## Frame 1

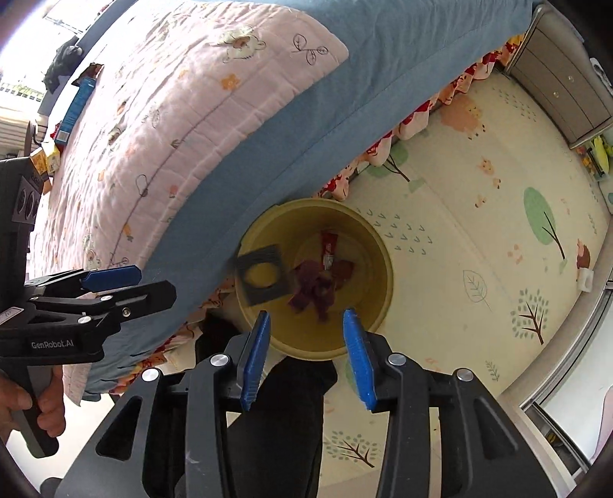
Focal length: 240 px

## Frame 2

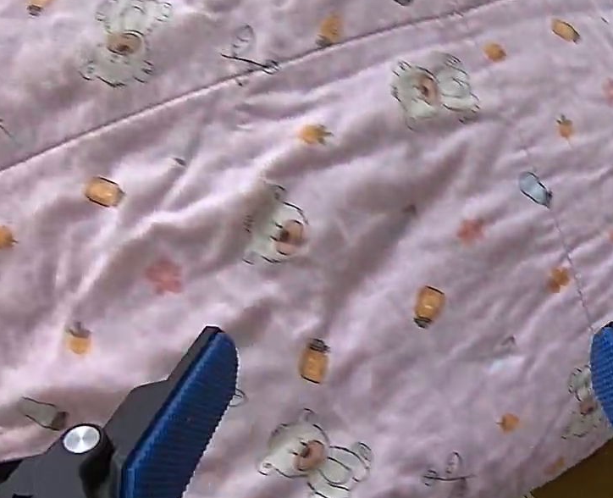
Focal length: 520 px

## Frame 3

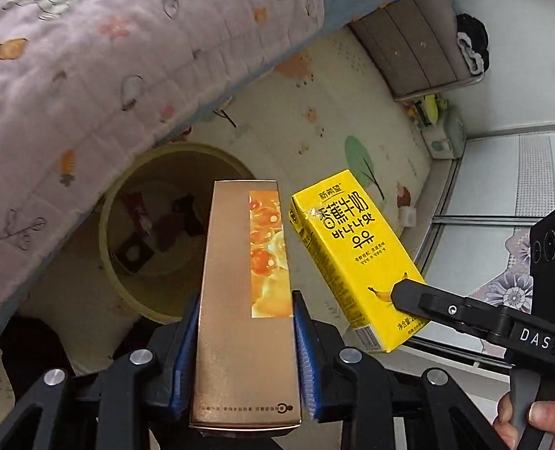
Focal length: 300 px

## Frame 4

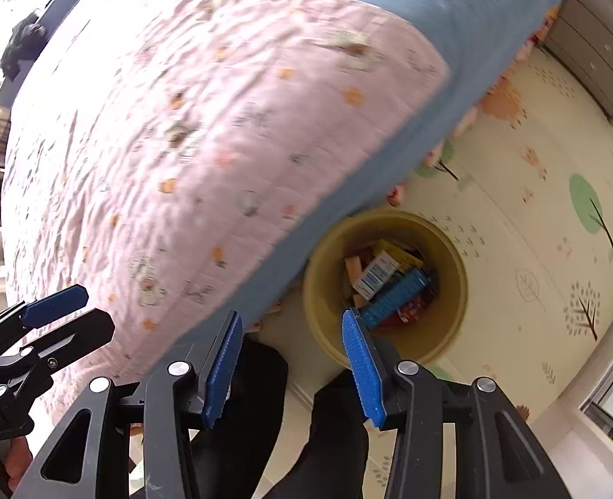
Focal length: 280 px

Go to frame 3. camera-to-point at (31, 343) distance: 40cm
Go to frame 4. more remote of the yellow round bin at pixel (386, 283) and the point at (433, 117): the yellow round bin at pixel (386, 283)
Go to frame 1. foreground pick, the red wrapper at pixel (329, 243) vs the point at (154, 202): the point at (154, 202)
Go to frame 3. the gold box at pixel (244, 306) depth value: 11cm
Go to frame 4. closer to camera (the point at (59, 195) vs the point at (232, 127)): the point at (232, 127)
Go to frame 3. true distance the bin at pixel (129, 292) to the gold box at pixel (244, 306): 38cm
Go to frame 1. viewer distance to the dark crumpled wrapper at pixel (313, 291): 64cm
